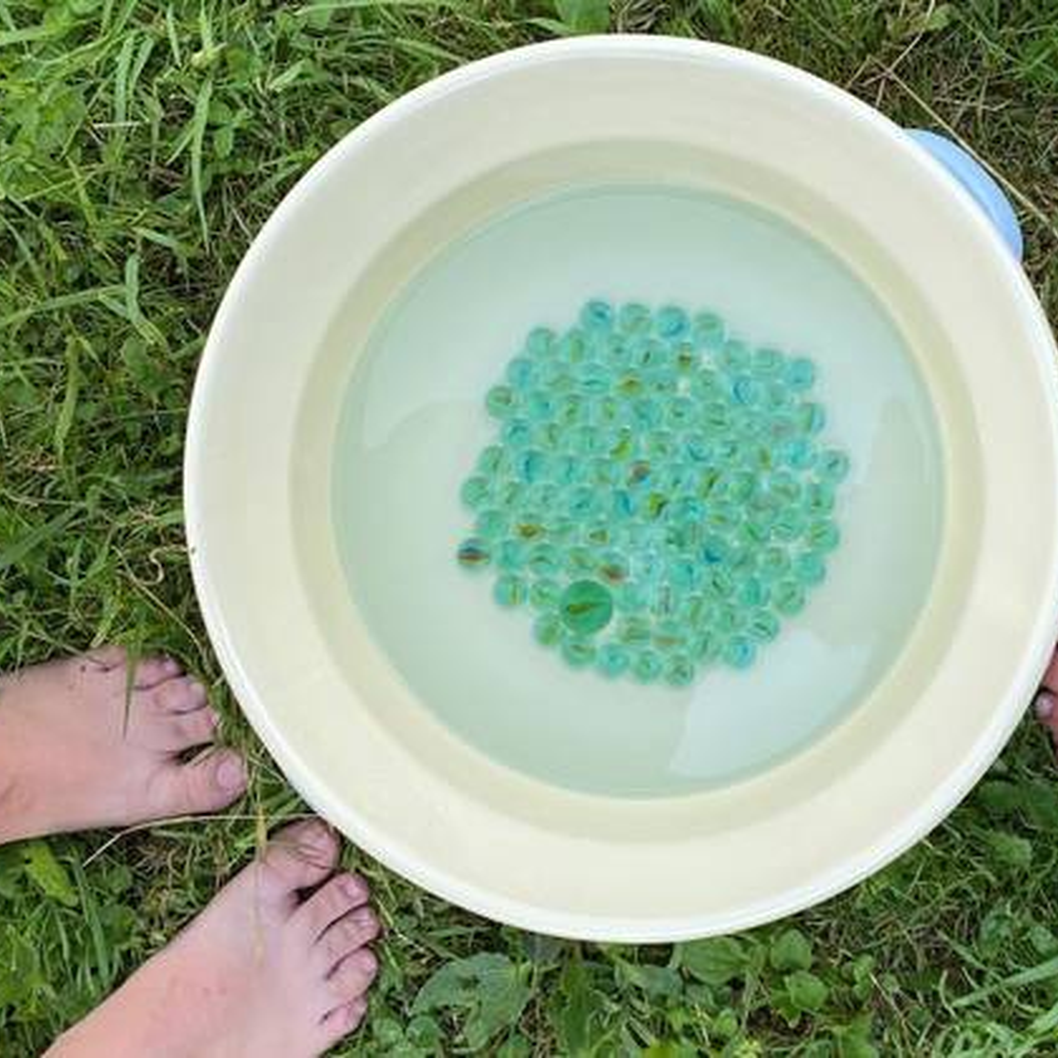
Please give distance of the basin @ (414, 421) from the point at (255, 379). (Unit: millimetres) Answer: Close to 108 mm.
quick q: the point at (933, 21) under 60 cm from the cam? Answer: No.
